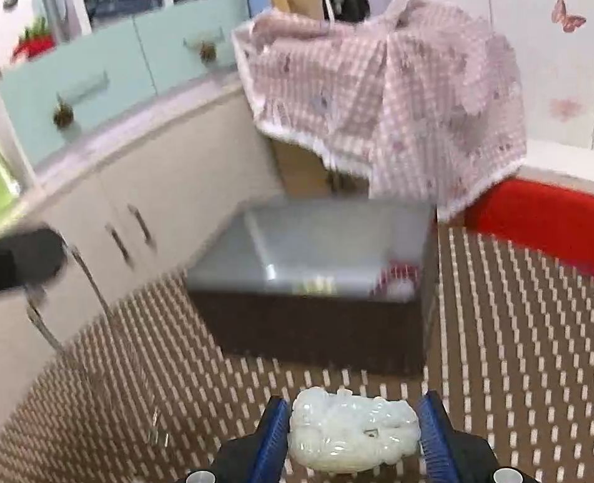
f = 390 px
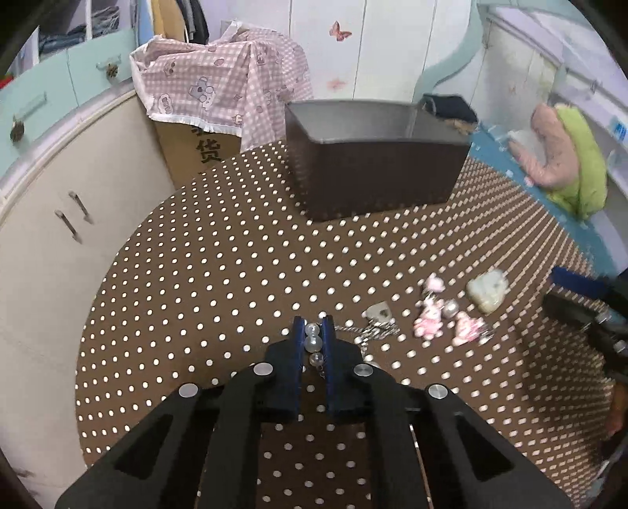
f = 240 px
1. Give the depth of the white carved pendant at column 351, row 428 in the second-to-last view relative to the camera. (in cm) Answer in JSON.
{"value_cm": 10.8}
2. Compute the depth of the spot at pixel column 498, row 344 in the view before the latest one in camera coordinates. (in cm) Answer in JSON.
{"value_cm": 20.7}
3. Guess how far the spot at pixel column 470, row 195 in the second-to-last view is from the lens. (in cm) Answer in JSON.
{"value_cm": 100.1}
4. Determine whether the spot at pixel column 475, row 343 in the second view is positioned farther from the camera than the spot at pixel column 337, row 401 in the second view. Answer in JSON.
{"value": true}
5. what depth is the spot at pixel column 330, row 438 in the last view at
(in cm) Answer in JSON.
{"value_cm": 9.8}
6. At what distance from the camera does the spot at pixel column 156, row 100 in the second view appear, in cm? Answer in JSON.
{"value_cm": 56.0}
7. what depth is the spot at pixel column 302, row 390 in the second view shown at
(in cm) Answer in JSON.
{"value_cm": 11.3}
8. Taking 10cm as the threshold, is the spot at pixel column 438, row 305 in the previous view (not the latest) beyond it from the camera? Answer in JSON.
{"value": true}
